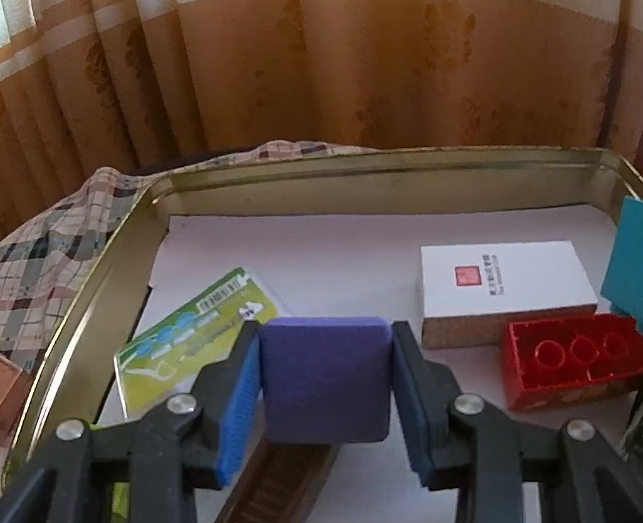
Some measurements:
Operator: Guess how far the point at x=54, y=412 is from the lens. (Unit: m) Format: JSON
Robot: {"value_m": 0.123}
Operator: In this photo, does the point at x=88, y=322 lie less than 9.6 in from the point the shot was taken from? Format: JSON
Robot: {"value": true}
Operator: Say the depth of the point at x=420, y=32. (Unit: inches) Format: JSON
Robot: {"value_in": 14.0}
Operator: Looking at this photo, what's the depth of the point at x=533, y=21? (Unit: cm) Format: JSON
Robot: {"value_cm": 32.6}
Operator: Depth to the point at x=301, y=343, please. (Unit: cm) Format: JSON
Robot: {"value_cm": 11.1}
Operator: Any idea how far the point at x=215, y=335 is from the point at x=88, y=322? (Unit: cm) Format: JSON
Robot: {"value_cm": 6.7}
